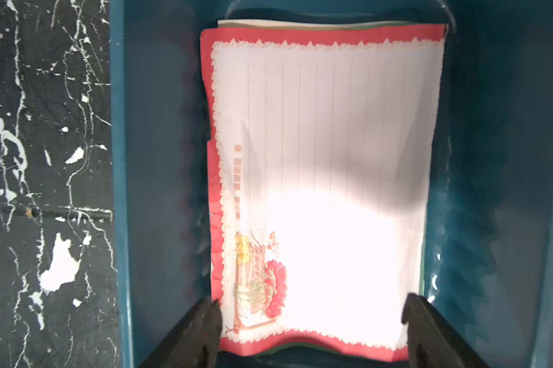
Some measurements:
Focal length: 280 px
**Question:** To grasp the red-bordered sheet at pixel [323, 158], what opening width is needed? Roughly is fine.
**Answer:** 12 cm.

